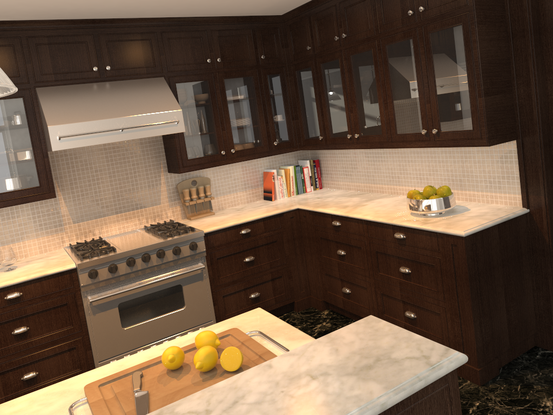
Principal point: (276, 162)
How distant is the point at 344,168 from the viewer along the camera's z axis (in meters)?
4.45

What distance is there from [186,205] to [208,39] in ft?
4.65

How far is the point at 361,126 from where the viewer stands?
3714 mm

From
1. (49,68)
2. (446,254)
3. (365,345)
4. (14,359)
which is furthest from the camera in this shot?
(49,68)

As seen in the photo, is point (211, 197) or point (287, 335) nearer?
point (287, 335)

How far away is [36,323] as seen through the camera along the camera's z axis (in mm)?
3102

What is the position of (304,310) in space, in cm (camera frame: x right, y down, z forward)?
(24, 128, 413)

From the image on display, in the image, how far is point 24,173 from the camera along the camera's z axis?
3324 mm

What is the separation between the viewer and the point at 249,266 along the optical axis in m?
3.90

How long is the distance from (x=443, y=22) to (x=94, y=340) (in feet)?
10.1

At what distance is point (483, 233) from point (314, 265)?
5.32ft

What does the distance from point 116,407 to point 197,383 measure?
0.24 m

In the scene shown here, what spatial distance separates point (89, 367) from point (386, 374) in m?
2.84

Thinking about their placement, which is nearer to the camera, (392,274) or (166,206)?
(392,274)

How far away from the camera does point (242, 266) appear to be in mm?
3861

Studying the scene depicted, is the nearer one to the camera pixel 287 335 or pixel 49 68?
pixel 287 335

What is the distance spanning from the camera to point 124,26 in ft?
12.0

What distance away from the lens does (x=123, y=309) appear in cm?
337

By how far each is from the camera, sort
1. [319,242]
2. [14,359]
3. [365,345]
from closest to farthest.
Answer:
[365,345]
[14,359]
[319,242]

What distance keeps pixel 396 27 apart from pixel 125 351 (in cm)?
294

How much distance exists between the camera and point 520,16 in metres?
2.80

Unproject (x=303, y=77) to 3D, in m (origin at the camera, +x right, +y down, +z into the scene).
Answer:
(0.24, -0.76, 4.27)

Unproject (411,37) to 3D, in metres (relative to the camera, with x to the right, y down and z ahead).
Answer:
(0.89, -0.82, 3.14)
